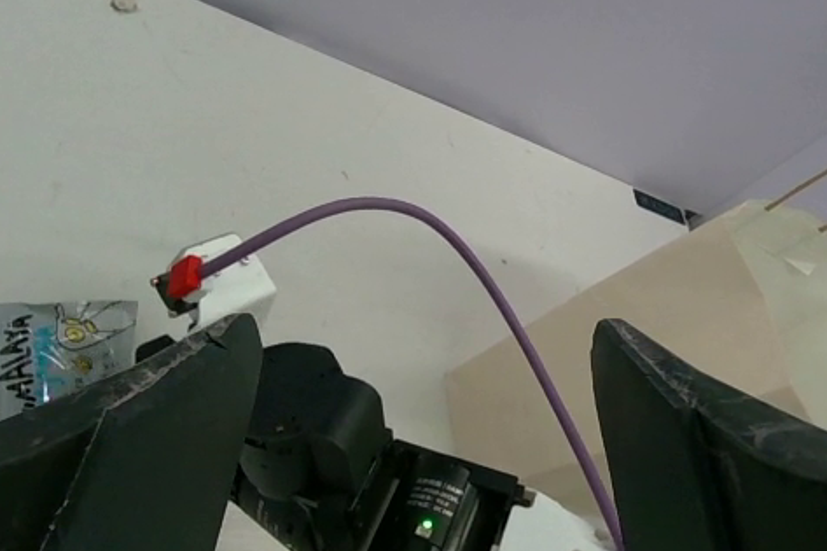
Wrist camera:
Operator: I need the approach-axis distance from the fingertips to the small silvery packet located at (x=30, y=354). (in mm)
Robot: 157 millimetres
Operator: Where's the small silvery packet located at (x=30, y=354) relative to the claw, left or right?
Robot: left
